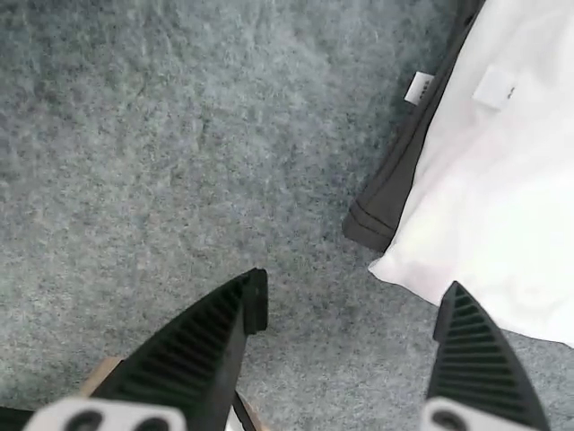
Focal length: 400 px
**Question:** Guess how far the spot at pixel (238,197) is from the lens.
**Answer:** approx. 0.218 metres

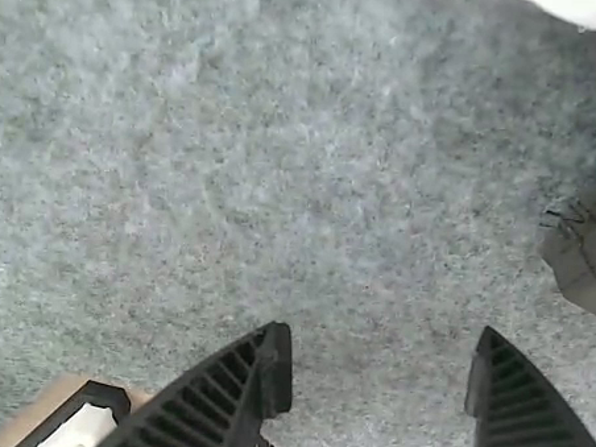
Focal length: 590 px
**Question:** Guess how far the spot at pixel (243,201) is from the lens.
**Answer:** approx. 0.180 metres

